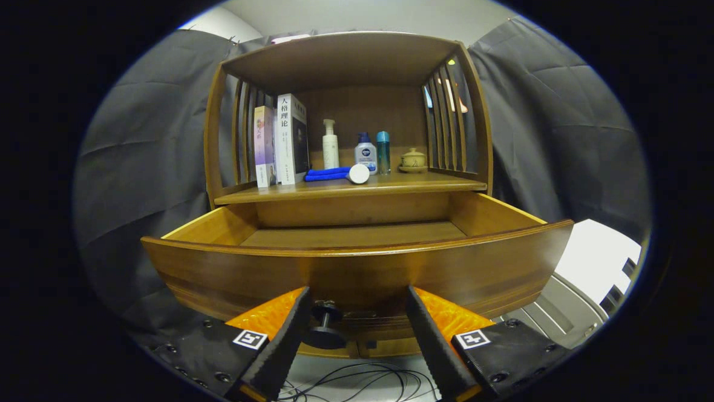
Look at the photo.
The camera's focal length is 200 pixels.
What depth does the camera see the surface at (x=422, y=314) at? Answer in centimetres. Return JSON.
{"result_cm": 9.4}
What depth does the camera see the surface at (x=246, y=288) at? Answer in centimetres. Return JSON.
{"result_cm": 14.2}
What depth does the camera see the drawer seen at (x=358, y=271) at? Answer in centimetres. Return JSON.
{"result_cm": 13.4}
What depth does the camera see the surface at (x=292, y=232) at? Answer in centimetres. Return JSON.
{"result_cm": 44.9}
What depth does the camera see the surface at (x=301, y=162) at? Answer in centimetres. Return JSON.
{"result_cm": 52.8}
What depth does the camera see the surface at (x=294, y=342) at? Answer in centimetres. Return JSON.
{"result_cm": 8.1}
